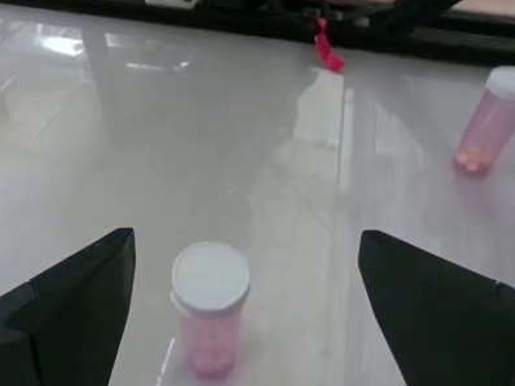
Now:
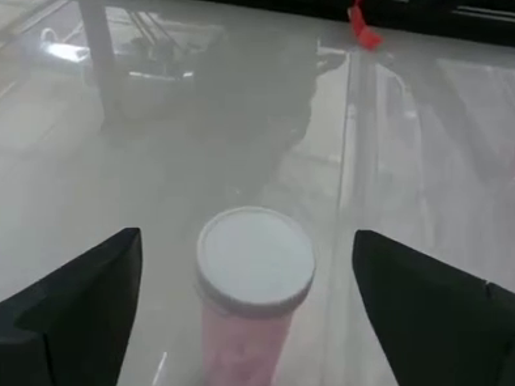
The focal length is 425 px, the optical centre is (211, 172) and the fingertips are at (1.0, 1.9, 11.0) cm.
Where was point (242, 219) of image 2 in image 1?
[204, 250]
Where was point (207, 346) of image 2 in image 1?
[185, 337]
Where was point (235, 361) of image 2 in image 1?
[208, 347]
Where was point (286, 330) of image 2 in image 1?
[237, 324]
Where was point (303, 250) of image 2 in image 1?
[244, 269]
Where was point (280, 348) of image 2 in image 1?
[236, 336]
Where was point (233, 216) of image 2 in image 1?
[198, 248]
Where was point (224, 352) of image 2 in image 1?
[197, 340]
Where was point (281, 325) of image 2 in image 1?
[233, 322]
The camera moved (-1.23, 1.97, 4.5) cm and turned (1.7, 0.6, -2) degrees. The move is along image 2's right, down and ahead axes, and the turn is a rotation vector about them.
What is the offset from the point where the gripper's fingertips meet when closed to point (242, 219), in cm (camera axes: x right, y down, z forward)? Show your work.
In image 1: (204, 250)
Lens distortion: small
Corrected for the turn = (204, 250) rotated by (-1.7, -0.6, 2) degrees = (197, 263)
Shift in x = 197 - 242 = -45 px
Pixels from centre = 197 - 211 = -14 px
Depth = (focal length * move right - pixels from centre * move ahead) / shift = (425 * (-1.23) - (-14) * 4.5) / (-45) = (-522.75 - (-63)) / (-45) = -459.75 / (-45) = 10.2 cm
Right of the camera = (x - centre x) * depth / focal length = (242 - 211) * 10.2 / 425 = 0.7 cm
Down from the camera = (y - centre y) * depth / focal length = (219 - 172) * 10.2 / 425 = 1.1 cm
From the fingertips = (right, down, depth) - fingertips = (0.7, 1.1, 10.2) - (1.0, 1.9, 11.0) = (-0.3, -0.8, -0.8) cm
Between the fingers? maybe
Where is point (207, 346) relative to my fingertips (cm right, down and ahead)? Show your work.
In image 1: (185, 337)
Lens distortion: small
Corrected for the turn = (185, 337) rotated by (-1.7, -0.6, 2) degrees = (174, 351)
Shift in x = 174 - 207 = -33 px
Pixels from centre = 174 - 211 = -37 px
Depth = (focal length * move right - pixels from centre * move ahead) / shift = (425 * (-1.23) - (-37) * 4.5) / (-33) = (-522.75 - (-166.5)) / (-33) = -356.25 / (-33) = 10.8 cm
Right of the camera = (x - centre x) * depth / focal length = (207 - 211) * 10.8 / 425 = -0.1 cm
Down from the camera = (y - centre y) * depth / focal length = (346 - 172) * 10.8 / 425 = 4.4 cm
From the fingertips = (right, down, depth) - fingertips = (-0.1, 4.4, 10.8) - (1.0, 1.9, 11.0) = (-1.1, 2.5, -0.2) cm
Between the fingers? no
